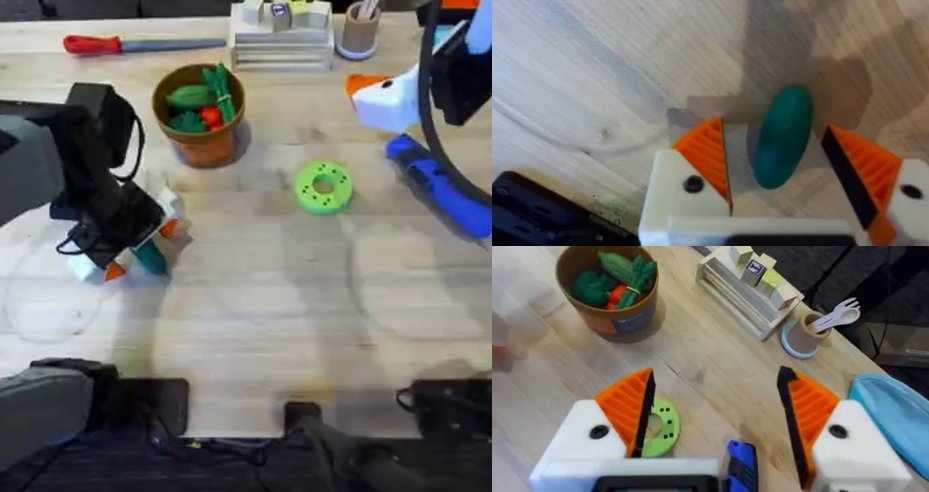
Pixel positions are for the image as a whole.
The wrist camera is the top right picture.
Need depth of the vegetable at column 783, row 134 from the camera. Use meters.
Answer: 0.168
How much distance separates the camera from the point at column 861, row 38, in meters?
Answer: 0.163
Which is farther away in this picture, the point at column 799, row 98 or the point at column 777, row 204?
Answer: point at column 777, row 204
